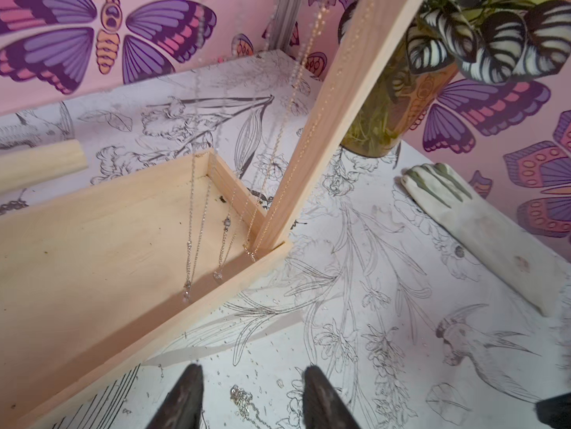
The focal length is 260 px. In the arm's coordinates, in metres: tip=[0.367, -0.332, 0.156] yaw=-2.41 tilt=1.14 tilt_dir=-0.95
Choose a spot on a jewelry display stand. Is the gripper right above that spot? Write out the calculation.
Jewelry display stand: at (86, 268)
Where the gripper would land: (211, 416)
Error right in the image ≈ -0.124 m
Error up in the image ≈ 0.103 m
Image right, in the arm's axes = (cos(yaw), sin(yaw)) = (cos(-2.41), sin(-2.41)) = (-0.744, -0.668)
Image up, in the arm's axes = (-sin(yaw), cos(yaw)) = (0.668, -0.744)
Move = error right × image right + error up × image up = -0.124 × (-0.744, -0.668) + 0.103 × (0.668, -0.744) = (0.161, 0.006) m
Target = tip + move = (0.367, -0.332) + (0.161, 0.006) = (0.528, -0.326) m
Length of the move = √(0.161² + 0.006²) = 0.161 m
Lined up (within 0.02 m)? 0.161 ≥ 0.02, so no
